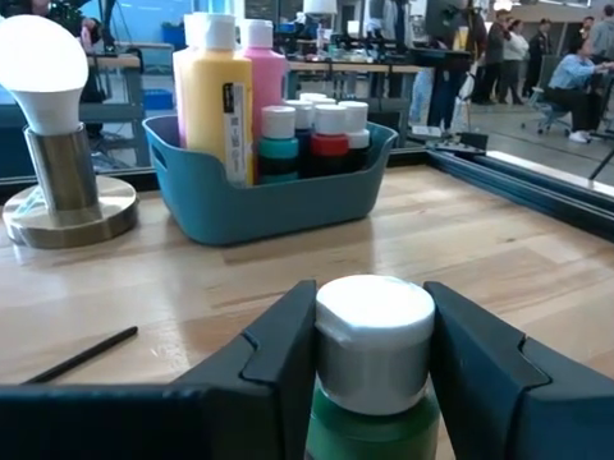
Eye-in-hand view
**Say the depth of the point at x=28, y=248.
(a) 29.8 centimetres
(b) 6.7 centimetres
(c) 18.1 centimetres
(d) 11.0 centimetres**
(a)

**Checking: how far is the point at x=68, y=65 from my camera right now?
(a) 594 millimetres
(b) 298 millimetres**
(b)

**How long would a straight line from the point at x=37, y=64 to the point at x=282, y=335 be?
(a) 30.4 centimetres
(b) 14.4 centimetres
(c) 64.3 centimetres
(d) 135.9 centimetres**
(a)

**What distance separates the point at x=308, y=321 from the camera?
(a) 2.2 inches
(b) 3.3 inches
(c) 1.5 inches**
(b)

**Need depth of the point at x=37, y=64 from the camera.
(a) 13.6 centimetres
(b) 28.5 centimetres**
(b)

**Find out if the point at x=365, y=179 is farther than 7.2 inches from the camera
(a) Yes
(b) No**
(a)

